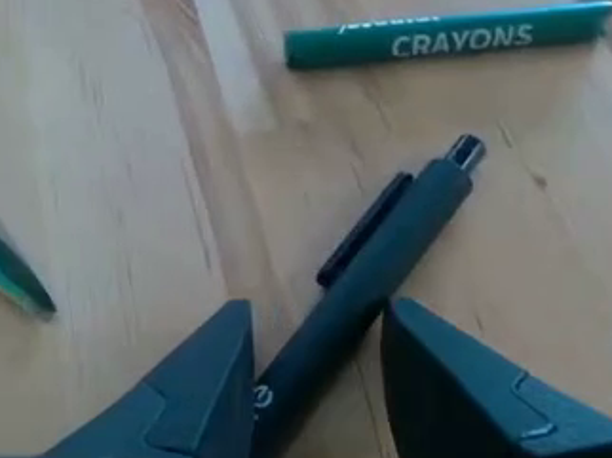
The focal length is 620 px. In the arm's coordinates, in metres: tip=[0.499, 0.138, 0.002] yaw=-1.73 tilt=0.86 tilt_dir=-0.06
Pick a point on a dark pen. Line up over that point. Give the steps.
Dark pen: pixel (367, 272)
Going straight down, the gripper lands at: (312, 328)
Gap right in the picture ≈ 0.010 m
Gap up in the picture ≈ 0.011 m
Picture right, in the arm's axes = (cos(yaw), sin(yaw)) = (cos(-1.73), sin(-1.73)) = (-0.159, -0.987)
Picture up, in the arm's axes = (-sin(yaw), cos(yaw)) = (0.987, -0.159)
Move = gap right × picture right + gap up × picture up = 0.010 × (-0.159, -0.987) + 0.011 × (0.987, -0.159) = (0.009, -0.012) m
Target = tip + move = (0.499, 0.138) + (0.009, -0.012) = (0.508, 0.126) m
Length of the move = √(0.009² + (-0.012)²) = 0.015 m
Lined up before the move (within 0.02 m)? 0.015 < 0.02, so yes
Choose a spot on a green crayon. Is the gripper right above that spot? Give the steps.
Green crayon: pixel (451, 35)
Going straight down, the gripper lands at: (312, 328)
Gap right in the picture ≈ 0.034 m
Gap up in the picture ≈ 0.067 m
Picture right, in the arm's axes = (cos(yaw), sin(yaw)) = (cos(-1.73), sin(-1.73)) = (-0.159, -0.987)
Picture up, in the arm's axes = (-sin(yaw), cos(yaw)) = (0.987, -0.159)
Move = gap right × picture right + gap up × picture up = 0.034 × (-0.159, -0.987) + 0.067 × (0.987, -0.159) = (0.061, -0.044) m
Target = tip + move = (0.499, 0.138) + (0.061, -0.044) = (0.560, 0.094) m
Length of the move = √(0.061² + (-0.044)²) = 0.075 m
Lined up (within 0.02 m)? 0.075 ≥ 0.02, so no
